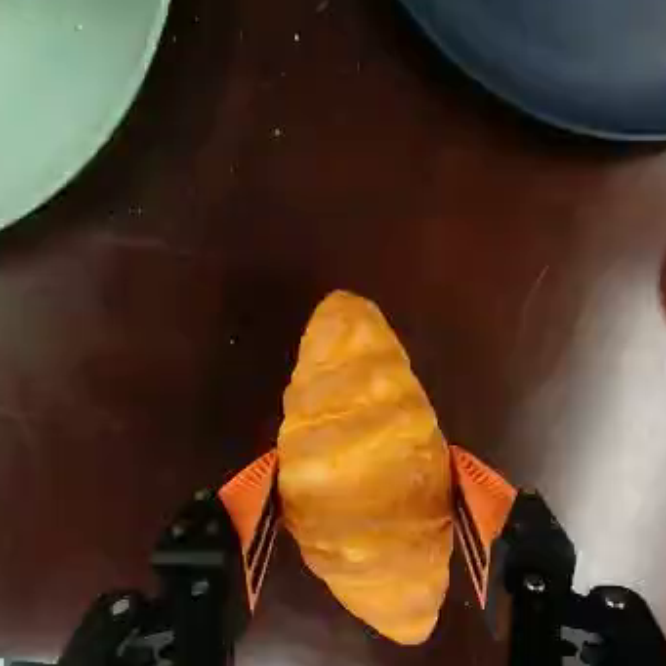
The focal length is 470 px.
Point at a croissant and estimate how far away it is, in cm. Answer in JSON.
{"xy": [366, 473], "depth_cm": 15.8}
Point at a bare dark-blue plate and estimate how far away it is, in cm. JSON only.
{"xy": [629, 24], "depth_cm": 19.7}
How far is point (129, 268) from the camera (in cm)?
19.9
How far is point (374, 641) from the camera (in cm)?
25.0
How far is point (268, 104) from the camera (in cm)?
19.2
